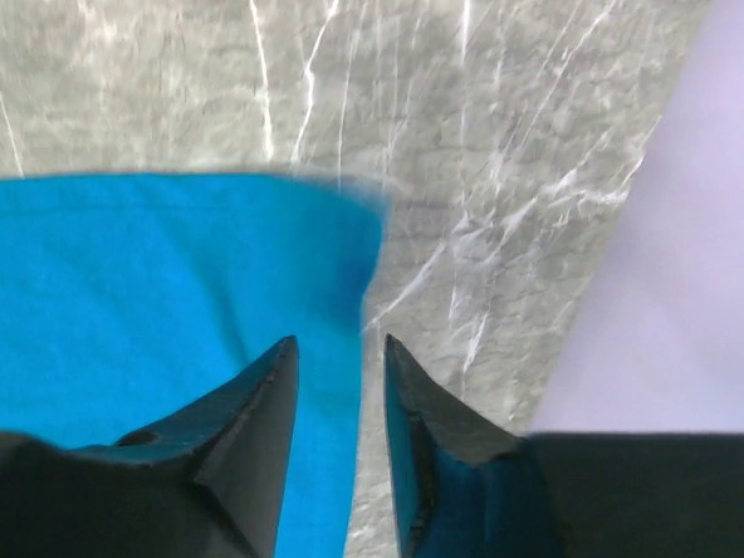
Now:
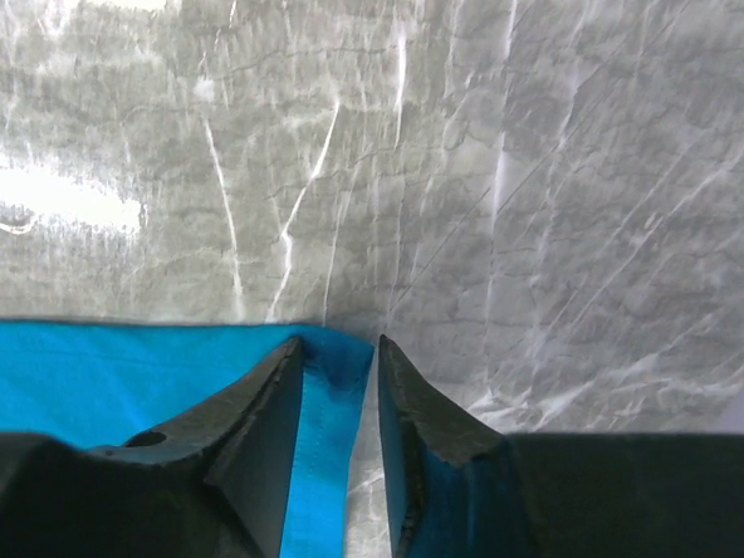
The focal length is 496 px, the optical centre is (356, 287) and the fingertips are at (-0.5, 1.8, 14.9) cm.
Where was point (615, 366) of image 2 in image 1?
[550, 182]
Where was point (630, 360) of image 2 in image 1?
[559, 176]
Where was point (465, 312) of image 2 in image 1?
[446, 139]
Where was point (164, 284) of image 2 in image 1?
[201, 126]
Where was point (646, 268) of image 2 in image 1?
[564, 94]
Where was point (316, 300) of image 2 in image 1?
[333, 135]
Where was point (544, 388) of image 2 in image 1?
[504, 207]
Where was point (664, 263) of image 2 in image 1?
[575, 90]
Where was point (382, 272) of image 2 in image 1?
[384, 105]
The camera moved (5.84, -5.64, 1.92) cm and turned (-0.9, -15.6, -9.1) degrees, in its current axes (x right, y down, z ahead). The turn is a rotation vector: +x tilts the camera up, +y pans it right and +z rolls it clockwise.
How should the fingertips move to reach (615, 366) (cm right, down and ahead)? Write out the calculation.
Match in image 1: (550, 182)
Lens distortion: small
With the camera's turn undone = (550, 182) rotated by (0.9, 15.6, 9.1) degrees = (749, 205)
Shift in y = 205 - 366 = -161 px
Pixels from centre = 205 - 287 = -82 px
Depth = (focal length * move down - pixels from centre * move ahead) / shift = (496 * (-5.64) - (-82) * 1.92) / (-161) = (-2797.44 - (-157.44)) / (-161) = -2640 / (-161) = 16.4 cm
Right of the camera = (x - centre x) * depth / focal length = (615 - 356) * 16.4 / 496 = 8.6 cm
Down from the camera = (y - centre y) * depth / focal length = (366 - 287) * 16.4 / 496 = 2.6 cm
Offset = (right, down, depth) - fingertips = (8.6, 2.6, 16.4) - (-0.5, 1.8, 14.9) = (9.1, 0.8, 1.5) cm
Would the fingertips close on that exact spot? no
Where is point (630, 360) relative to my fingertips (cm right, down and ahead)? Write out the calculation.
Match in image 1: (559, 176)
Lens distortion: small
With the camera's turn undone = (559, 176) rotated by (0.9, 15.6, 9.1) degrees = (762, 199)
Shift in y = 199 - 360 = -161 px
Pixels from centre = 199 - 287 = -88 px
Depth = (focal length * move down - pixels from centre * move ahead) / shift = (496 * (-5.64) - (-88) * 1.92) / (-161) = (-2797.44 - (-168.96)) / (-161) = -2628.48 / (-161) = 16.3 cm
Right of the camera = (x - centre x) * depth / focal length = (630 - 356) * 16.3 / 496 = 9.0 cm
Down from the camera = (y - centre y) * depth / focal length = (360 - 287) * 16.3 / 496 = 2.4 cm
Offset = (right, down, depth) - fingertips = (9.0, 2.4, 16.3) - (-0.5, 1.8, 14.9) = (9.5, 0.6, 1.4) cm
Would the fingertips close on that exact spot? no
